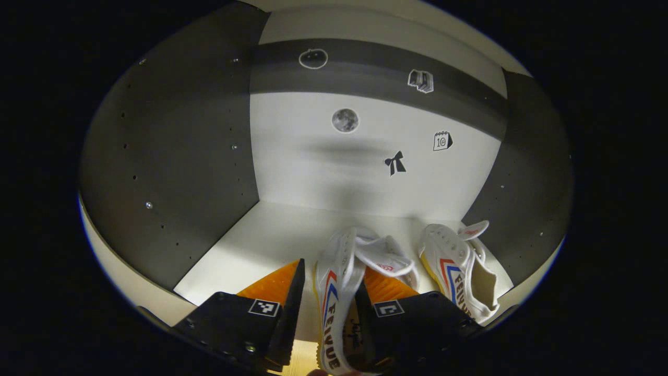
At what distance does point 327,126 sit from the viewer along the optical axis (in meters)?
0.222

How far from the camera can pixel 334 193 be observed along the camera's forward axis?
0.967ft

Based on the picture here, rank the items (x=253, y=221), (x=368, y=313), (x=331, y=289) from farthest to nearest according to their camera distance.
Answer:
(x=253, y=221) → (x=331, y=289) → (x=368, y=313)

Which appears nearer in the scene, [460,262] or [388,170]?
[460,262]

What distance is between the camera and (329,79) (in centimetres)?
17.6

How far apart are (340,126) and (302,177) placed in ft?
0.388

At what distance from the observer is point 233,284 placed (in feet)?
0.418

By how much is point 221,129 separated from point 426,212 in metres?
0.385

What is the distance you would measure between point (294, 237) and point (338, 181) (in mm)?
127

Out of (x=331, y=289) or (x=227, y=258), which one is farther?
(x=227, y=258)

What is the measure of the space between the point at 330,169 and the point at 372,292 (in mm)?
217

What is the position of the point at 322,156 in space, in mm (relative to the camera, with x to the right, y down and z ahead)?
(-17, -58, 256)

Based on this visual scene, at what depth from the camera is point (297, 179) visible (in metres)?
0.286

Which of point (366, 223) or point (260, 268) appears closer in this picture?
point (260, 268)

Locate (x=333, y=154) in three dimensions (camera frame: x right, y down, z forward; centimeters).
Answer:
(0.1, -6.1, 25.1)

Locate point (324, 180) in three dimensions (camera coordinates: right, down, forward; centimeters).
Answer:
(-1.4, -1.6, 28.3)

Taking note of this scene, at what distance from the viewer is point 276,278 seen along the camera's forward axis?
100 mm

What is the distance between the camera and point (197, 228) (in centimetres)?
14.5

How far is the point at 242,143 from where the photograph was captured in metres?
0.223

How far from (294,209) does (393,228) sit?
0.611 ft

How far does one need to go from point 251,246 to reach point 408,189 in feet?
0.885

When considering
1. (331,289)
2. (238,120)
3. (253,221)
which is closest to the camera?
(331,289)

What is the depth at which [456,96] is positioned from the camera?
0.157 m
